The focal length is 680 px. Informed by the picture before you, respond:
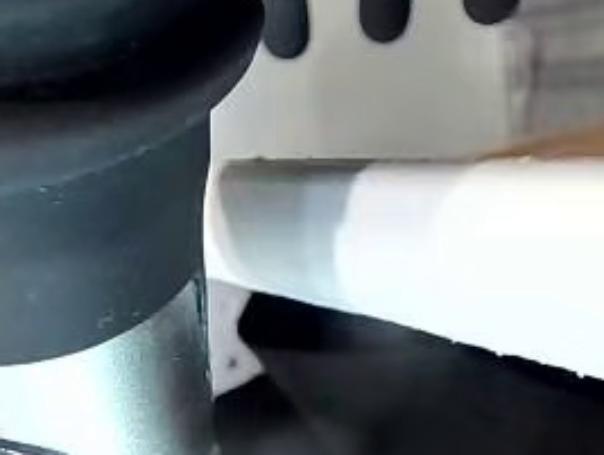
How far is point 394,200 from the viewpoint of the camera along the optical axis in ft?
0.382

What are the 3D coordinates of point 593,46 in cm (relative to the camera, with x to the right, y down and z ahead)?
(26.9, -16.6, 59.3)

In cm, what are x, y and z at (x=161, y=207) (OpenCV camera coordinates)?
(-1.3, -0.2, 6.6)

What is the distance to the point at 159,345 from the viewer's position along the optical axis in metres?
0.074

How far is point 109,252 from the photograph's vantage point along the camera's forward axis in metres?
0.065

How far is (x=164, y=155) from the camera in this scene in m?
0.063

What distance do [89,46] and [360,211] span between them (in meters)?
0.074

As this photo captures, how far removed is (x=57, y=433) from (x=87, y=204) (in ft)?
0.083

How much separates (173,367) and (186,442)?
1.0cm

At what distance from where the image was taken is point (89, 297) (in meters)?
0.067

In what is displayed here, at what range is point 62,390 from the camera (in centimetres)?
7.1

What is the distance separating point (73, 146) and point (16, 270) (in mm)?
15

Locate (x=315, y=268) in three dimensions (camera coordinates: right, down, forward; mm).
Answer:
(3, 7, 131)

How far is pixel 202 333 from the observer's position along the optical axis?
0.268 feet

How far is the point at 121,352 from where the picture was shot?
0.235 feet

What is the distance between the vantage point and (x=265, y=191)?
141 mm
